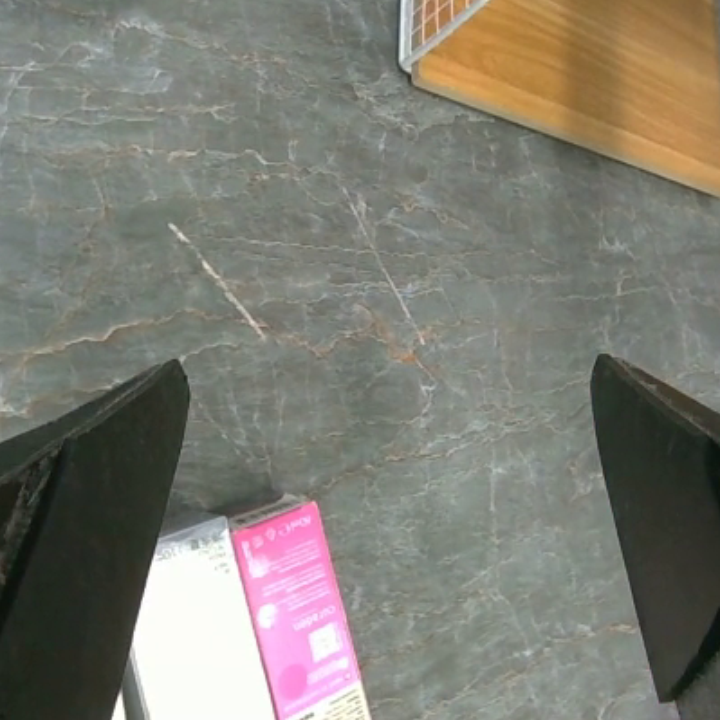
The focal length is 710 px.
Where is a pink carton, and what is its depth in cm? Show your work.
Position in the image: (280, 540)
Edge pixels: (255, 627), (341, 606)
Span in the image = √((341 − 255)² + (627 − 606)²) = 89 px
Real span ≈ 3.6 cm
Depth = focal length × real span / span in the image = 710 × 3.6 / 89 = 28.7 cm
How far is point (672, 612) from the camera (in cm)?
10.7
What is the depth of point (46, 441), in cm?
9.9
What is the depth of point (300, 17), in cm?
37.5
